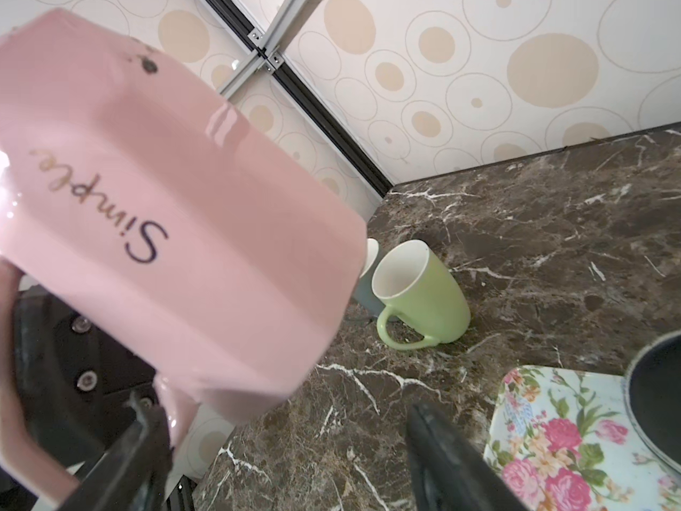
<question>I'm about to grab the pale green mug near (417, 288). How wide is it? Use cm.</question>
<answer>about 9.1 centimetres</answer>
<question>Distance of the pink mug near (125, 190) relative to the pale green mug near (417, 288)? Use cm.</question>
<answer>about 36.4 centimetres</answer>
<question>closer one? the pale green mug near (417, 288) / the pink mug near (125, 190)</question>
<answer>the pink mug</answer>
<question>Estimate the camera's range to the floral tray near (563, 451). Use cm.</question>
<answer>about 28.1 centimetres</answer>
